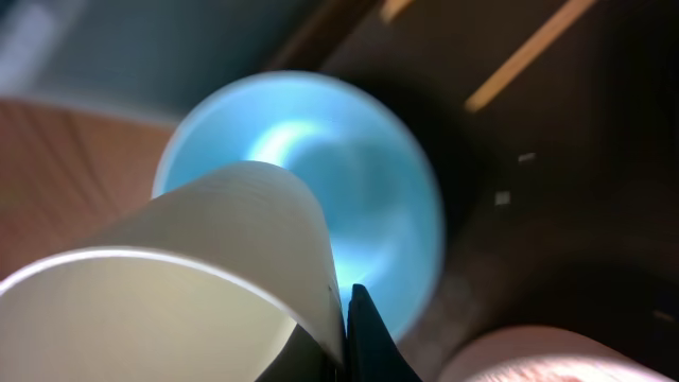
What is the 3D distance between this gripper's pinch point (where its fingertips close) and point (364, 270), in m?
0.08

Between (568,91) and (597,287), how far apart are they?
9.2cm

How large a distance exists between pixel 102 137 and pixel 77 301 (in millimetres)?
144

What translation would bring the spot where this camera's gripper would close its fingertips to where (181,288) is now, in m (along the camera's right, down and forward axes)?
(-0.054, 0.000, 0.026)

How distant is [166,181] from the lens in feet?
0.48

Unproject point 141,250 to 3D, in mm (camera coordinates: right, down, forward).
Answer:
(-37, 12, 65)

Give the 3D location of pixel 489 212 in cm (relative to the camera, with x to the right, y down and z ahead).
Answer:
(7.4, 1.1, 16.6)

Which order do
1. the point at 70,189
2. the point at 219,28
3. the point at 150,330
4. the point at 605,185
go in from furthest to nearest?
the point at 70,189
the point at 605,185
the point at 219,28
the point at 150,330

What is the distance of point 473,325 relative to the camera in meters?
0.17

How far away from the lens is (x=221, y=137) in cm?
15.4

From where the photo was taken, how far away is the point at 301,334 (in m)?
0.07

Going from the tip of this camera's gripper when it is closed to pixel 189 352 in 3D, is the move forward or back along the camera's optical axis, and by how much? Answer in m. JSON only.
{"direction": "forward", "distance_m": 0.024}

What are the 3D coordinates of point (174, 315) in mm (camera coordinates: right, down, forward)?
(-56, 44, 119)

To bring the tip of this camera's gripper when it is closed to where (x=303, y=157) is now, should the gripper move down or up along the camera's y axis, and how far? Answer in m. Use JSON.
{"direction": "up", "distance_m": 0.051}

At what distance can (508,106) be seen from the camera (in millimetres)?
159

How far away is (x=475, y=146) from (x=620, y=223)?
0.07 meters

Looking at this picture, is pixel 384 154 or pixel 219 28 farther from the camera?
pixel 384 154

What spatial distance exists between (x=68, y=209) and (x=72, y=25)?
0.556 ft

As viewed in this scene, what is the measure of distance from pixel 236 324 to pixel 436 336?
10.5cm

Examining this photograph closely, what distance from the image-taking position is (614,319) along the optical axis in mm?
160

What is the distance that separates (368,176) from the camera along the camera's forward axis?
168 millimetres

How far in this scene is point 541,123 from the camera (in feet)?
0.52

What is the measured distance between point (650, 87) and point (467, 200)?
0.09 meters

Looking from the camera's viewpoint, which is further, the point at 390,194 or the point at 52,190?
the point at 52,190

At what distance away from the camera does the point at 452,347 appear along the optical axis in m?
0.18

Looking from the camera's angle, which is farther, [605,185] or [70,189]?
[70,189]

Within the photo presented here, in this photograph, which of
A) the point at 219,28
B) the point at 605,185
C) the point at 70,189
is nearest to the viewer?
the point at 219,28
